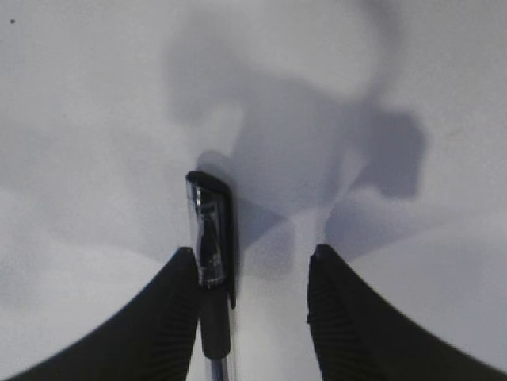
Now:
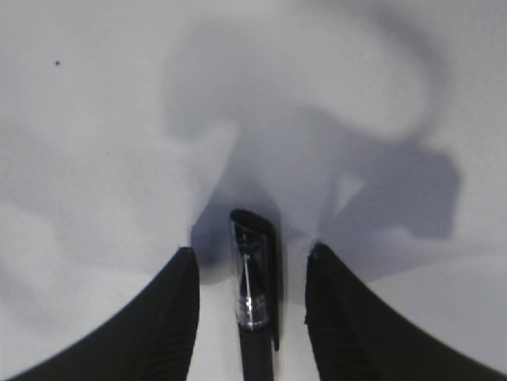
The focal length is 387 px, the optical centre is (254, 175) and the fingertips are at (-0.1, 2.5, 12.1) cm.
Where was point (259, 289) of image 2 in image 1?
[215, 247]
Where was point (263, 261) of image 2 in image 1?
[219, 220]
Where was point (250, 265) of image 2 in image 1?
[208, 225]
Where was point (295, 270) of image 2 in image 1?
[252, 229]
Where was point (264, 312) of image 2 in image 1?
[221, 269]
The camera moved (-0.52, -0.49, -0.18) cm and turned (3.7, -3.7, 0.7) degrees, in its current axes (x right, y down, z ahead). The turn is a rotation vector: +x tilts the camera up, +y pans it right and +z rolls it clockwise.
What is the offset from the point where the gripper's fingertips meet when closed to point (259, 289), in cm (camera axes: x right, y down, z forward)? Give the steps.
In image 1: (215, 247)
Lens distortion: small
Without the rotation = (215, 247) rotated by (-3.7, 3.7, -0.7) degrees = (241, 273)
Disparity in x = 241 - 259 = -18 px
Pixels from centre = 241 - 254 = -13 px
Depth = (focal length · move right - pixels from centre · move ahead) / disparity = (387 · (-0.52) - (-13) · (-0.18)) / (-18) = (-201.24 - 2.34) / (-18) = -203.58 / (-18) = 11.3 cm
Right of the camera = (x - centre x) · depth / focal length = (259 - 254) · 11.3 / 387 = 0.1 cm
Down from the camera = (y - centre y) · depth / focal length = (289 - 175) · 11.3 / 387 = 3.3 cm
Offset = (right, down, depth) - fingertips = (0.1, 3.3, 11.3) - (-0.1, 2.5, 12.1) = (0.2, 0.8, -0.8) cm
Between the fingers? yes
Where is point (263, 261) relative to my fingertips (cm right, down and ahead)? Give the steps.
In image 1: (219, 220)
Lens distortion: small
Without the rotation = (219, 220) rotated by (-3.7, 3.7, -0.7) degrees = (245, 246)
Disparity in x = 245 - 263 = -18 px
Pixels from centre = 245 - 254 = -9 px
Depth = (focal length · move right - pixels from centre · move ahead) / disparity = (387 · (-0.52) - (-9) · (-0.18)) / (-18) = (-201.24 - 1.62) / (-18) = -202.86 / (-18) = 11.3 cm
Right of the camera = (x - centre x) · depth / focal length = (263 - 254) · 11.3 / 387 = 0.3 cm
Down from the camera = (y - centre y) · depth / focal length = (261 - 175) · 11.3 / 387 = 2.5 cm
Offset = (right, down, depth) - fingertips = (0.3, 2.5, 11.3) - (-0.1, 2.5, 12.1) = (0.4, 0.0, -0.8) cm
Between the fingers? yes
